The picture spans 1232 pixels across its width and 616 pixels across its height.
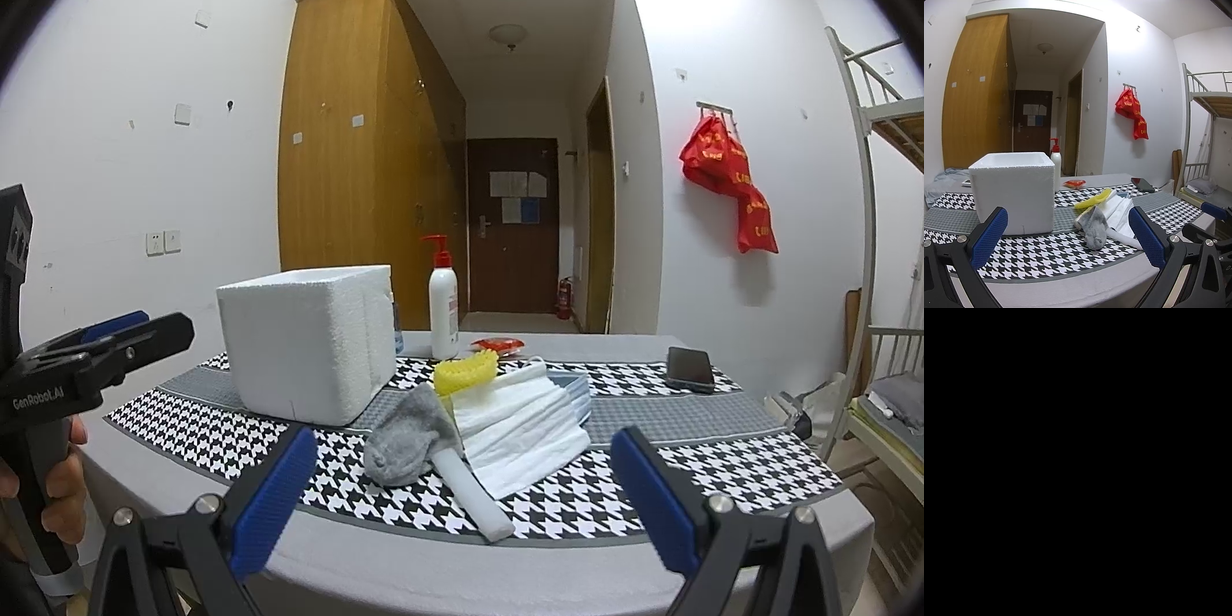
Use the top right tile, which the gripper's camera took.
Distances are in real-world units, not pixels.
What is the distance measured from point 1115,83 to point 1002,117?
5.924 ft

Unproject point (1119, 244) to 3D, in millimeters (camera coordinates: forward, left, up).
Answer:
(267, -94, -196)

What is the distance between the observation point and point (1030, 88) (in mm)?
3599

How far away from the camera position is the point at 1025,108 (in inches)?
143.85

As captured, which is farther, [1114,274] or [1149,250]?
[1114,274]

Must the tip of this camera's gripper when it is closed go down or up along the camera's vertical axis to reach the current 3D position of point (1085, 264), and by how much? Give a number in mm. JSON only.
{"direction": "down", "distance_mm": 156}

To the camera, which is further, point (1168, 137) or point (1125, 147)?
point (1168, 137)

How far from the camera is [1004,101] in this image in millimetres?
2185

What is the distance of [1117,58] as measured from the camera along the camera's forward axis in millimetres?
1481

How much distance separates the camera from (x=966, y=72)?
104.7 centimetres

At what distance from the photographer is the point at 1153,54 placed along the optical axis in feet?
5.43

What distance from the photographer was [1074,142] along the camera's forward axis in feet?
9.99

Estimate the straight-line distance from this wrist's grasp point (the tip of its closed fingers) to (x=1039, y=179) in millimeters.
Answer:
153

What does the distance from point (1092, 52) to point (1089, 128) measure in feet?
3.94

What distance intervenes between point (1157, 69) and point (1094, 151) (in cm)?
163.7

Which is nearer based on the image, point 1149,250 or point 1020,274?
point 1149,250

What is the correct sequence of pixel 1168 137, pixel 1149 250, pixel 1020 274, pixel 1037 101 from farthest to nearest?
pixel 1037 101, pixel 1168 137, pixel 1020 274, pixel 1149 250

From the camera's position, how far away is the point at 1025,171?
0.25 metres

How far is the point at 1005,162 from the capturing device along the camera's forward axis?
376 mm

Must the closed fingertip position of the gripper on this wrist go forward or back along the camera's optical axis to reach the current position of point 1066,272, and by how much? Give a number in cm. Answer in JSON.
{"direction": "forward", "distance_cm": 6.4}

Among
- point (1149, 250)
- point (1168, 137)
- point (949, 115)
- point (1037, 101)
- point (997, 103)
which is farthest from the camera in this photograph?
point (1037, 101)

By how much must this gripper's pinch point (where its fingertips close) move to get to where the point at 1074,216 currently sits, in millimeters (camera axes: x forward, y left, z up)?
(252, -1, -128)

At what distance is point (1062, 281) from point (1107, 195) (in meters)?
0.24

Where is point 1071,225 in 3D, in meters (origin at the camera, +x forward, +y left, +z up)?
(0.336, 0.014, -0.179)

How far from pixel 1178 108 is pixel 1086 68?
165.1 centimetres

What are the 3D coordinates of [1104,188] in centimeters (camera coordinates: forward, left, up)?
(59.3, -11.1, -14.4)

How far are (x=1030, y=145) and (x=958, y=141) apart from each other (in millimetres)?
2718
